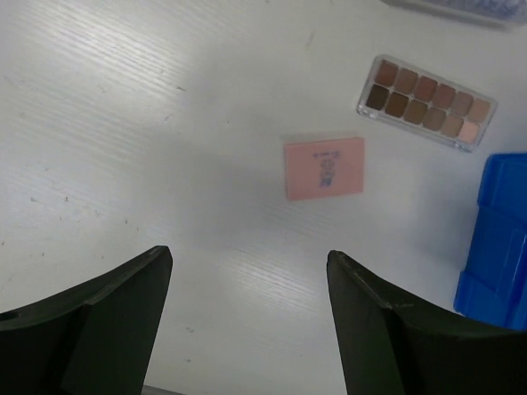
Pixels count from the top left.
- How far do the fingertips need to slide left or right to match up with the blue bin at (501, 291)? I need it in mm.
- Something like 245 mm right.
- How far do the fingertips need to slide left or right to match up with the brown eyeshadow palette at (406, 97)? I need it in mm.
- Something like 134 mm right.
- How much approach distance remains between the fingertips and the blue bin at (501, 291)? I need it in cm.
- Approx. 8.2 cm.
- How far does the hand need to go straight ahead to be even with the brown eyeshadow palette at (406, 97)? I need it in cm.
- About 19.9 cm.
